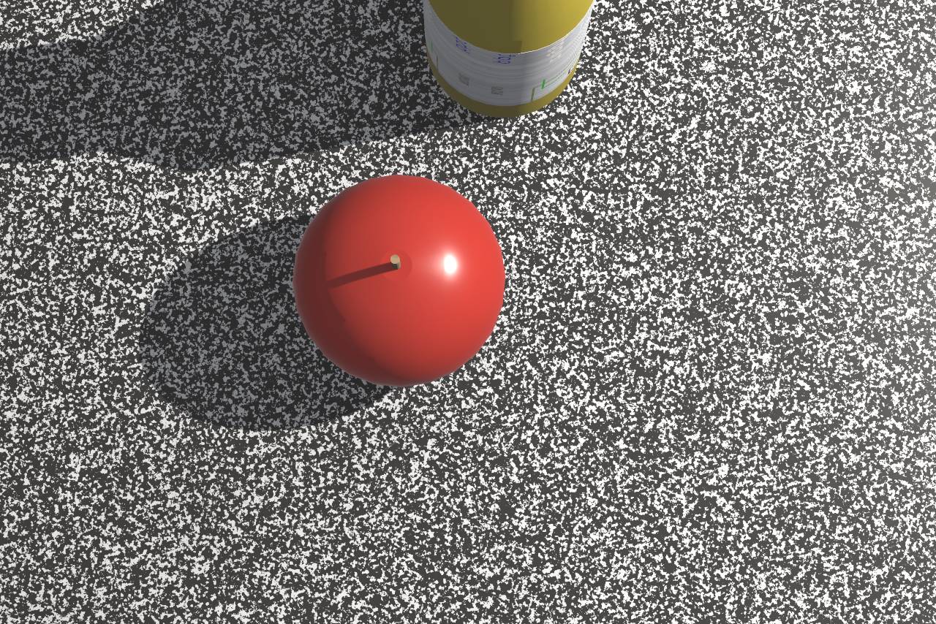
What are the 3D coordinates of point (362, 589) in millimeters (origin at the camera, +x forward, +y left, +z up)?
(519, 32, -83)

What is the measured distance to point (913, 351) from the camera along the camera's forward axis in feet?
1.739

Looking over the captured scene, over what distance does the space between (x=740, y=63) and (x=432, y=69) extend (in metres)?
0.096

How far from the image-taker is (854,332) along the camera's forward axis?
0.531 metres

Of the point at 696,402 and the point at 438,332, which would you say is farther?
the point at 696,402

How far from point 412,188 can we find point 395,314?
0.038 meters

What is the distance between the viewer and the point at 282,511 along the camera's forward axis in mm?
522

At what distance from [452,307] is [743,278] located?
10.5 centimetres

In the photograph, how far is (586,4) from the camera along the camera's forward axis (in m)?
0.458

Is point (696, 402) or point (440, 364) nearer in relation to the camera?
point (440, 364)

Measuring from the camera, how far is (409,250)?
1.560 feet

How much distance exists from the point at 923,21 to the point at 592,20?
0.341ft

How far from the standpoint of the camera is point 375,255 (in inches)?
18.72

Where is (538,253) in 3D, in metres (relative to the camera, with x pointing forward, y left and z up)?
(0.533, -0.022, 0.018)

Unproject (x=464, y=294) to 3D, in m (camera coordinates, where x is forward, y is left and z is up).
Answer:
(0.480, 0.001, 0.005)

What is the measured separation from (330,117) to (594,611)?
0.564ft

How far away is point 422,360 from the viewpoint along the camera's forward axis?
48.4 cm

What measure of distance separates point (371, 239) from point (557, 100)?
0.095 m

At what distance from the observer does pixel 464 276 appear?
0.480 m

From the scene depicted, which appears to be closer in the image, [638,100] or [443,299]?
[443,299]

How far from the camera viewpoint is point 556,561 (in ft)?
1.708
